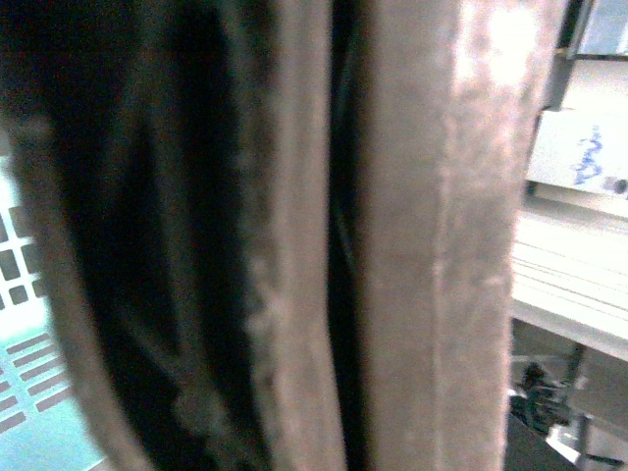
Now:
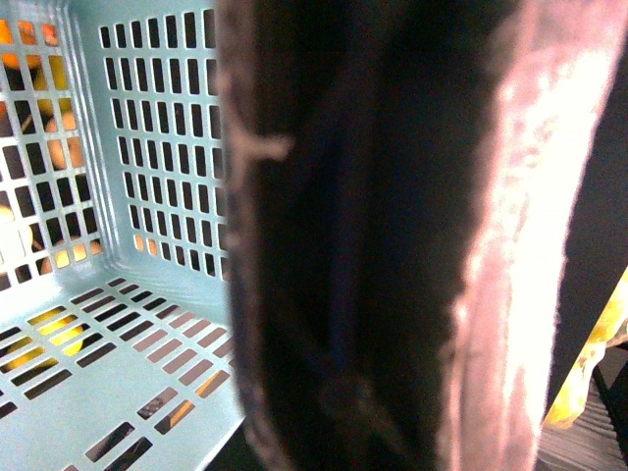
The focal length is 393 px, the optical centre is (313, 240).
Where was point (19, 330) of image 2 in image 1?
out of view
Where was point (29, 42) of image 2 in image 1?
out of view
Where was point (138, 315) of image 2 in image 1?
out of view
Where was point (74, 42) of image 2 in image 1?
out of view
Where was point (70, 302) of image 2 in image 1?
out of view
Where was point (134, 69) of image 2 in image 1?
out of view
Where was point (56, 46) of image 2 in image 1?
out of view
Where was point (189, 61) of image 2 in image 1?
out of view
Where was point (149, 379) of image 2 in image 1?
out of view
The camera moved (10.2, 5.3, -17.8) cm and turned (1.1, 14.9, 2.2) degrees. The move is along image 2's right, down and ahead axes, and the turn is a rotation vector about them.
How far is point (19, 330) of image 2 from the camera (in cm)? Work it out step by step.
In image 1: out of view, so can't triangulate
Estimated depth: about 27.2 cm
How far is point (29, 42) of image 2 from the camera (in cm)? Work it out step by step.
In image 1: out of view, so can't triangulate
Estimated depth: about 24.8 cm
